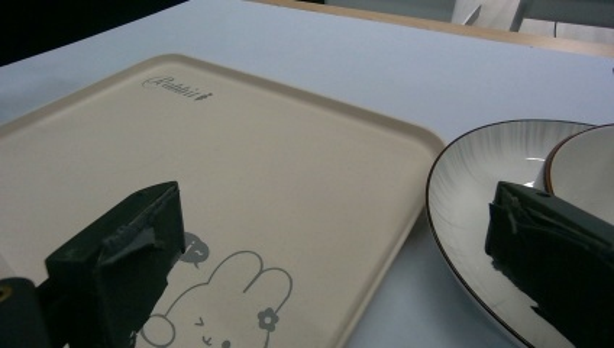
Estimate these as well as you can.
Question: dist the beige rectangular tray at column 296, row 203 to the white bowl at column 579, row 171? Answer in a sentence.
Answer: The white bowl at column 579, row 171 lies at a distance from the beige rectangular tray at column 296, row 203 of about 157 mm.

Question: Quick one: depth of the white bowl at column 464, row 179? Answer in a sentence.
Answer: The camera is separated from the white bowl at column 464, row 179 by 214 mm.

